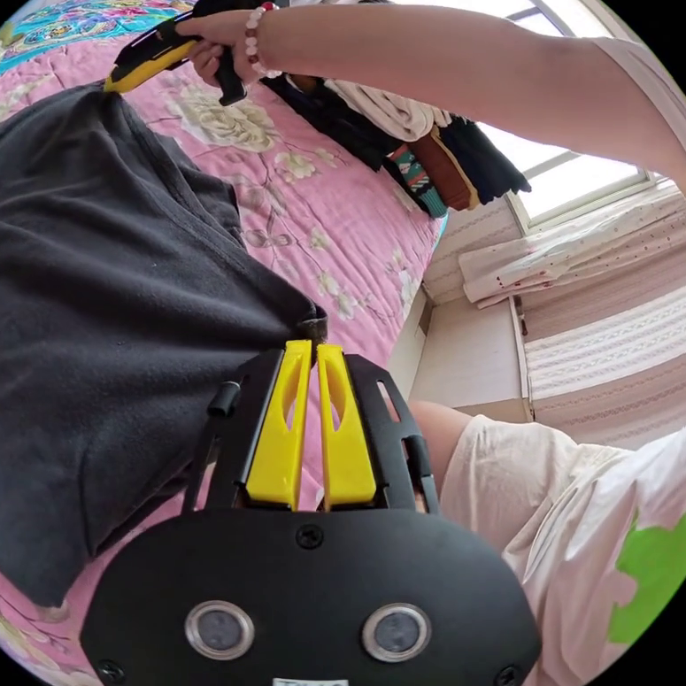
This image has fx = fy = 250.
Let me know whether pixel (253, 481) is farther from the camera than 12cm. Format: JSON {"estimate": false}
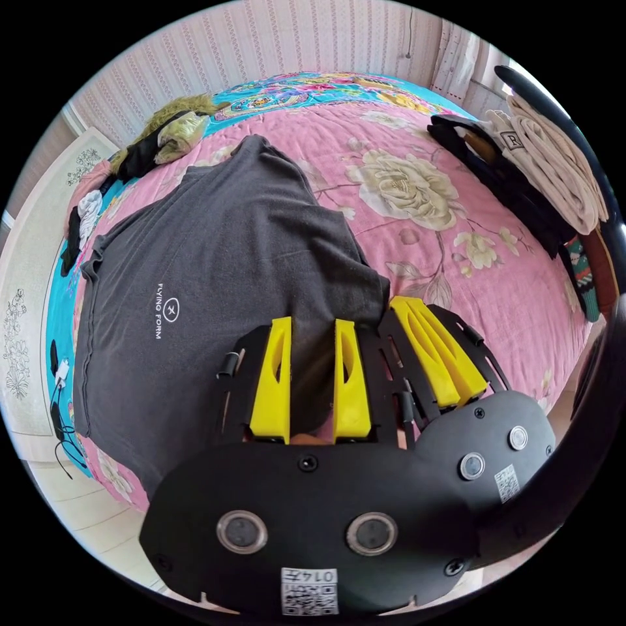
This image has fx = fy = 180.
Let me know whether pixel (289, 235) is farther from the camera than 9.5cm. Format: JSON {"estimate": true}
